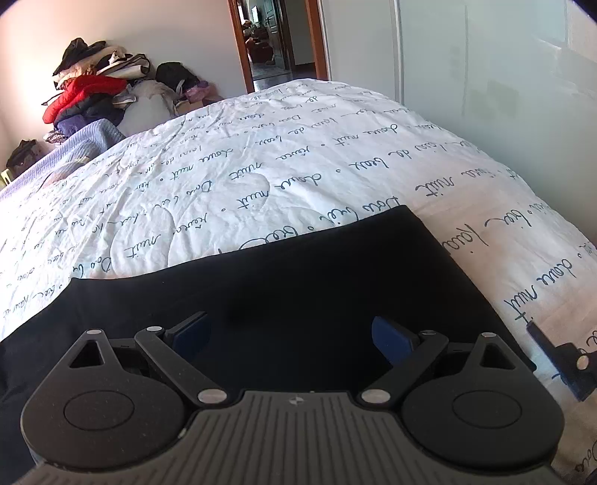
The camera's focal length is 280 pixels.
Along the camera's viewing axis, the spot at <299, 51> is 319.3 cm out.
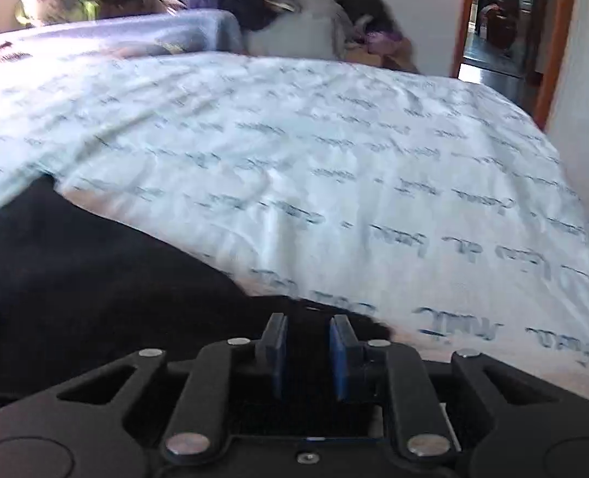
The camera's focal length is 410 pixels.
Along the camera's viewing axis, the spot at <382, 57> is 205.4 cm out.
